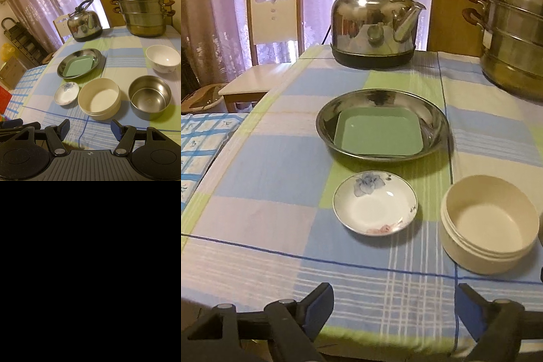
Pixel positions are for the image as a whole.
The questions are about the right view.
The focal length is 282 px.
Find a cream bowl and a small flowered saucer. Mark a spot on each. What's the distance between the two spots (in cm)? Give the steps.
Cream bowl: pixel (488, 222), depth ~ 34.8 cm
Small flowered saucer: pixel (375, 207), depth ~ 35.3 cm
Offset across the image ~ 14.6 cm
Depth offset = 35.3 - 34.8 = 0.5 cm
Straight-line distance = sqrt(offset across the image**2 + depth offset**2) = sqrt(14.6**2 + 0.5**2) = 14.6 cm
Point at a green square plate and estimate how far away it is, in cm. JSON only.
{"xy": [380, 134], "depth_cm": 44.4}
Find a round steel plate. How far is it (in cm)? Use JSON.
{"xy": [326, 113], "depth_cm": 43.6}
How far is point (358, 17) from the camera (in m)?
0.52
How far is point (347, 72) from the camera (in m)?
0.60
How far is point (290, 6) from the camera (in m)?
1.16
